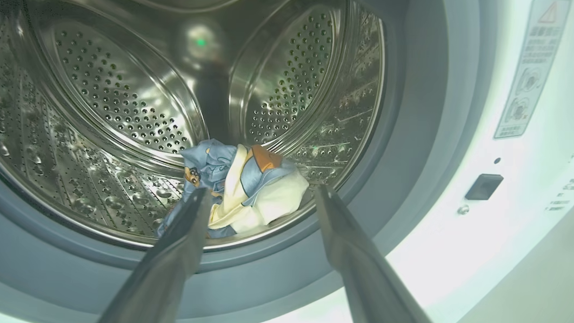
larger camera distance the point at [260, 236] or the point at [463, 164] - the point at [260, 236]
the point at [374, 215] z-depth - 18.2cm
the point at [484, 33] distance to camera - 8.8cm
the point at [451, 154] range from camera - 12.3cm
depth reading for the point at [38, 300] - 16.4cm
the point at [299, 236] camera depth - 24.7cm
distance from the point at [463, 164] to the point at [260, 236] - 18.3cm
